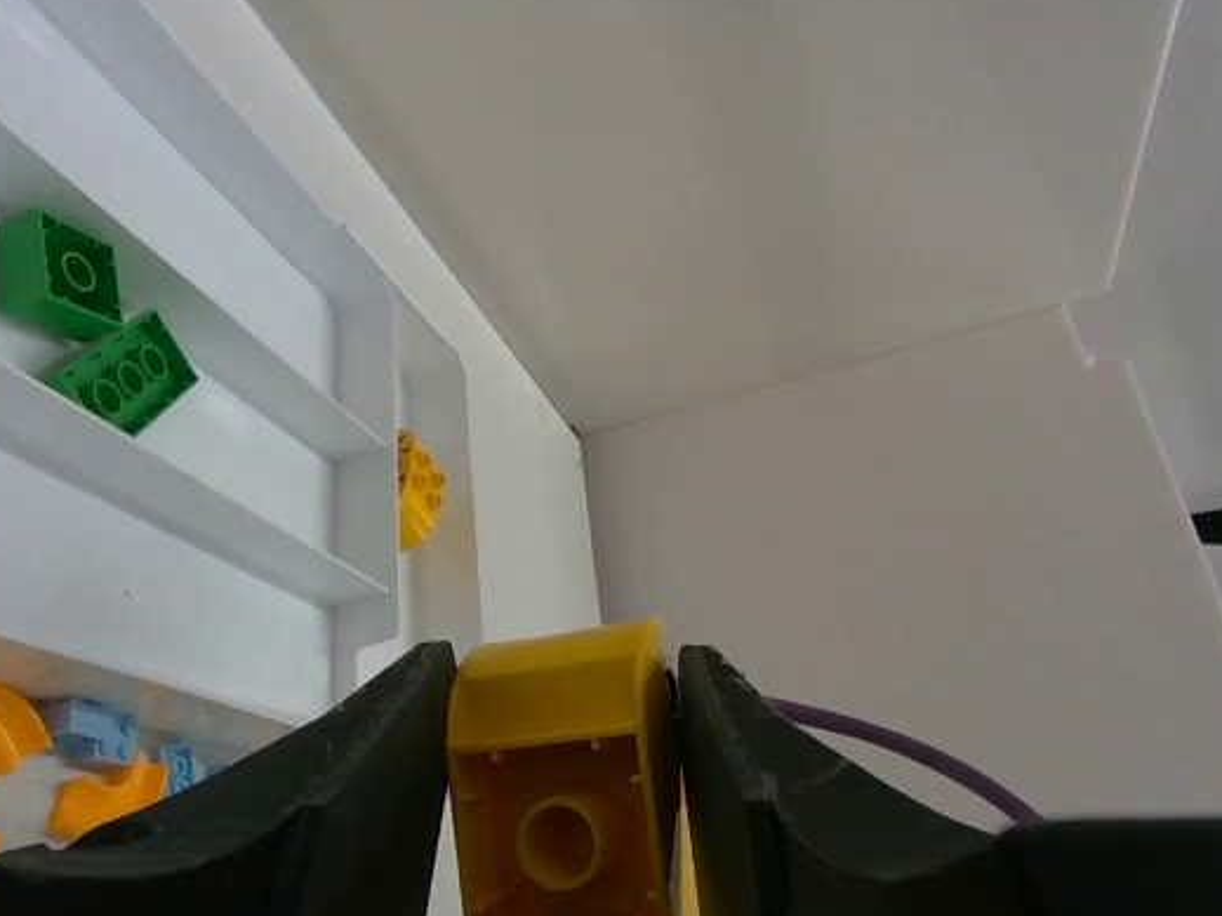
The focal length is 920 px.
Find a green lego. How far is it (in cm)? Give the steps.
Location: (57, 271)
Opposite edges: (51, 215), (61, 335)
Size in pixels = √((61 − 51)² + (335 − 215)²) = 120 px
Physical size ≈ 3.8 cm
Depth = focal length × physical size / size in pixels = 920 × 3.8 / 120 = 29.1 cm
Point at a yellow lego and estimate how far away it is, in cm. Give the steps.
Location: (559, 724)
Opposite edges: (459, 855), (674, 827)
Size in pixels = √((674 − 459)² + (855 − 827)²) = 217 px
Physical size ≈ 3.0 cm
Depth = focal length × physical size / size in pixels = 920 × 3.0 / 217 = 12.7 cm
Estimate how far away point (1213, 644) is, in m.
0.774
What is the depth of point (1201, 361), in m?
1.043
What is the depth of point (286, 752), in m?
0.097
